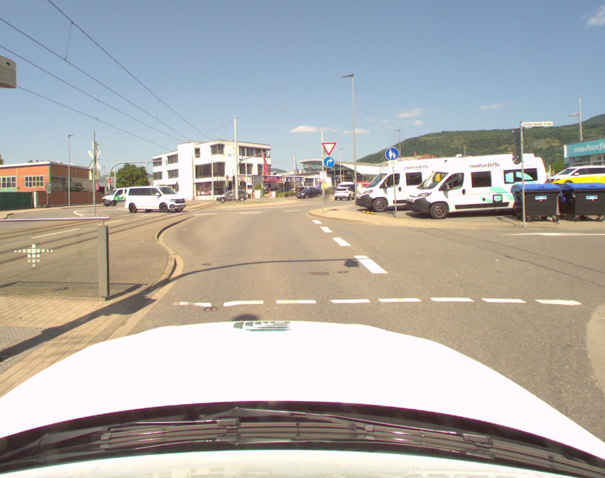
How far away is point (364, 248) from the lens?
9055 mm

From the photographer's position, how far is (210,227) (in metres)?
14.2

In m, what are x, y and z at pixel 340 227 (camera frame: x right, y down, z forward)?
(1.37, -0.49, 13.83)

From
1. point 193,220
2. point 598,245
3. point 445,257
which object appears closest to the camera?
point 445,257

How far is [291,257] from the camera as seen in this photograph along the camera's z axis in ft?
25.8

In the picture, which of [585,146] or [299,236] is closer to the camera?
[299,236]

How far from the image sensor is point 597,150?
36.4 metres

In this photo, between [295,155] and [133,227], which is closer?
[133,227]

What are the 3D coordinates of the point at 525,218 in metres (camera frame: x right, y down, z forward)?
(7.74, -0.82, 13.48)

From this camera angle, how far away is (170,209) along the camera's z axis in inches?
937

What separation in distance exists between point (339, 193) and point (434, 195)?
26.9 meters

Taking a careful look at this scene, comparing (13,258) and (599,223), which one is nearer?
(13,258)

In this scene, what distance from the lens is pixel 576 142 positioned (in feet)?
126

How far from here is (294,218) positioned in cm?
1765

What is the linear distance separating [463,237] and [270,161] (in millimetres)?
66604

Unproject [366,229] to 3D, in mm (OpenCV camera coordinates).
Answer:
(2241, -405, 13212)

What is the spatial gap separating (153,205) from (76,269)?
19.2 m

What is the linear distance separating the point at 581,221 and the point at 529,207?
72.1 inches

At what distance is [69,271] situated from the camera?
19.7 feet

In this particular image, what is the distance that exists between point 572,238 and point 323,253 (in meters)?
7.14

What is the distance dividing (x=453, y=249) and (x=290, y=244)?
12.8 ft

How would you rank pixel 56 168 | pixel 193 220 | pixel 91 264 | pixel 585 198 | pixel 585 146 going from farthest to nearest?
pixel 56 168
pixel 585 146
pixel 193 220
pixel 585 198
pixel 91 264

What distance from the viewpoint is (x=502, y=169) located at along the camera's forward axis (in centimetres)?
1591
